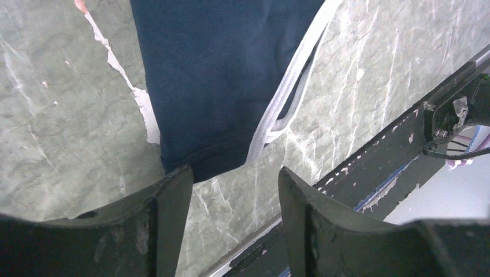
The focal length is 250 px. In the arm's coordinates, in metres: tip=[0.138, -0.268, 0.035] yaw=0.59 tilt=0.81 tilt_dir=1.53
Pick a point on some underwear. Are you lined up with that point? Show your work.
Underwear: pixel (230, 49)
Where the gripper would land, going straight down: (223, 162)
Error right in the image ≈ 0.002 m
Error up in the image ≈ 0.068 m
Image right, in the arm's axes = (cos(yaw), sin(yaw)) = (cos(0.59), sin(0.59)) = (0.831, 0.556)
Image up, in the arm's axes = (-sin(yaw), cos(yaw)) = (-0.556, 0.831)
Move = error right × image right + error up × image up = 0.002 × (0.831, 0.556) + 0.068 × (-0.556, 0.831) = (-0.036, 0.058) m
Target = tip + move = (0.138, -0.268) + (-0.036, 0.058) = (0.102, -0.210) m
Length of the move = √((-0.036)² + 0.058²) = 0.068 m
Lined up (within 0.02 m)? 0.068 ≥ 0.02, so no
